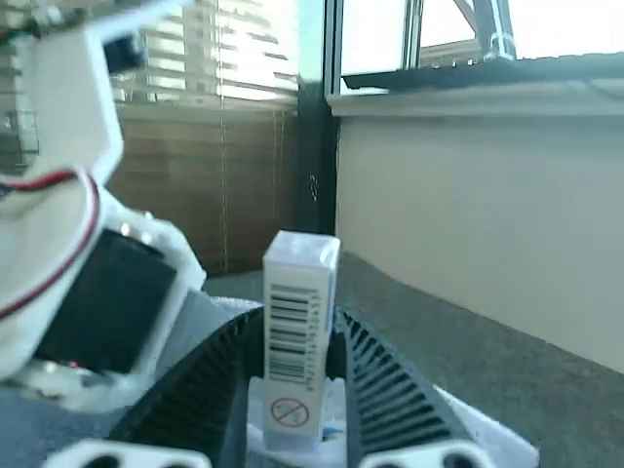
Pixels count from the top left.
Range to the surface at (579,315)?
492 mm

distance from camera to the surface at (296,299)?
110 mm

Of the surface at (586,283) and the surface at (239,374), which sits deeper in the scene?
the surface at (586,283)

